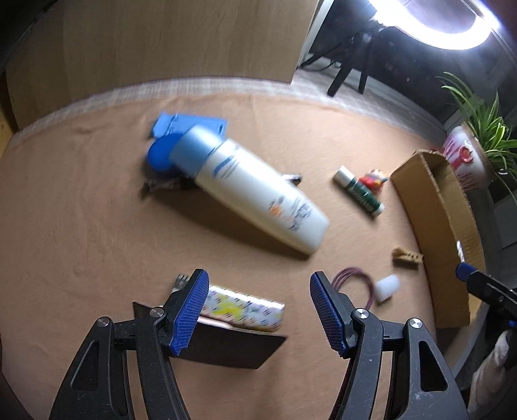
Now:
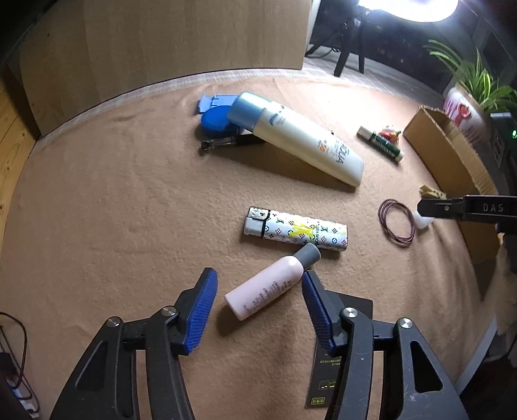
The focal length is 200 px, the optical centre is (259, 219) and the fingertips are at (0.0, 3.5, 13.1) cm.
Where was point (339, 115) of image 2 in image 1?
[318, 149]
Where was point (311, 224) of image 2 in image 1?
[240, 303]
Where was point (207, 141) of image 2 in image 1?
[149, 182]
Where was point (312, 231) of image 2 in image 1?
[240, 311]
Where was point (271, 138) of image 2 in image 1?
[214, 192]
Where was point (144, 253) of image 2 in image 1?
[85, 299]
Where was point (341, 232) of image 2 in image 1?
[275, 313]
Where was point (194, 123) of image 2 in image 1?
[145, 151]
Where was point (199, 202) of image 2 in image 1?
[132, 257]
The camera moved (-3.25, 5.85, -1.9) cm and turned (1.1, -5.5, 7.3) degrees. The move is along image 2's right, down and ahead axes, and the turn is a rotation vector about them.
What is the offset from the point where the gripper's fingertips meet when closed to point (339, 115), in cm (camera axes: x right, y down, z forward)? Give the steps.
In image 1: (318, 149)
Lens distortion: too large to triangulate
Estimated depth ≈ 23.6 cm
Right of the camera ≈ 11.2 cm
Down from the camera ≈ -14.7 cm
Offset = (right, down, depth) - fingertips = (11.2, -14.7, 23.6) - (0.0, 3.5, 13.1) = (11.2, -18.2, 10.5) cm
Between the fingers? no
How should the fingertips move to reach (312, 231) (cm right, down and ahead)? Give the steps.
In image 1: (240, 311)
Lens distortion: too large to triangulate
Estimated depth ≈ 14.7 cm
Right of the camera = (x - centre x) × depth / focal length = (312 - 259) × 14.7 / 200 = 3.9 cm
Down from the camera = (y - centre y) × depth / focal length = (231 - 219) × 14.7 / 200 = 0.9 cm
Offset = (right, down, depth) - fingertips = (3.9, 0.9, 14.7) - (0.0, 3.5, 13.1) = (3.9, -2.6, 1.6) cm
Between the fingers? no
